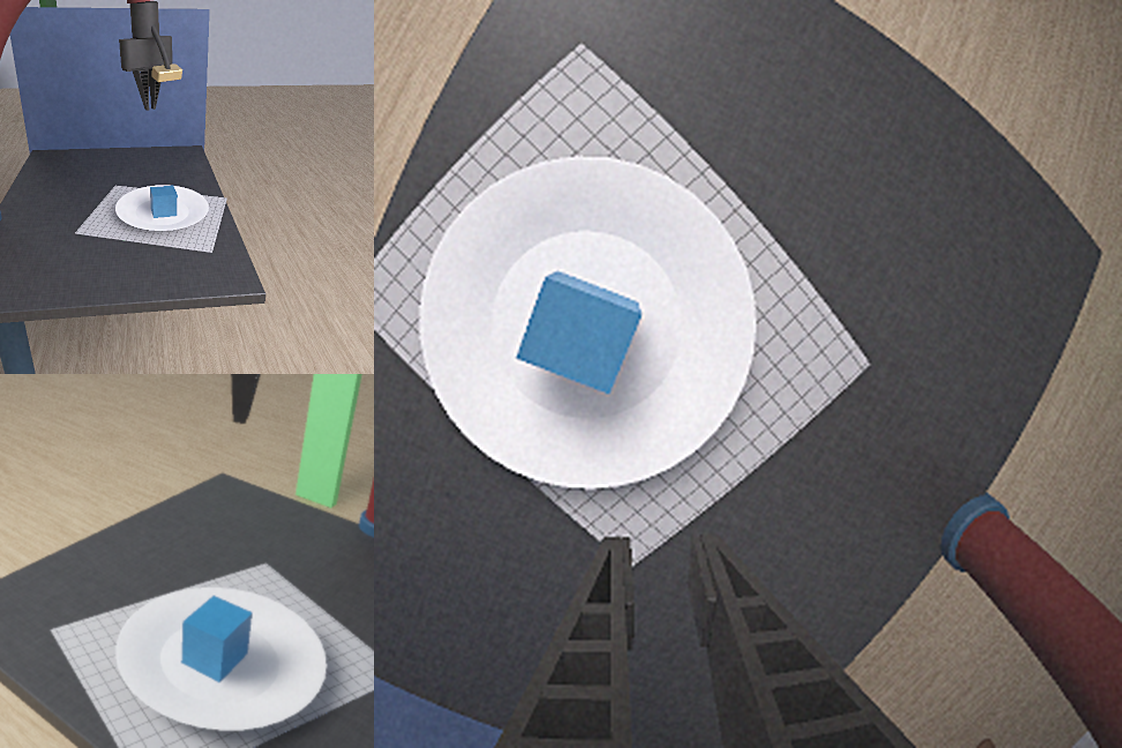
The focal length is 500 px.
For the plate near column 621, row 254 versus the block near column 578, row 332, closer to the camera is the block.
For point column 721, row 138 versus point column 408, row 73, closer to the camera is point column 721, row 138.
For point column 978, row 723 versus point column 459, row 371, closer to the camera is point column 459, row 371.
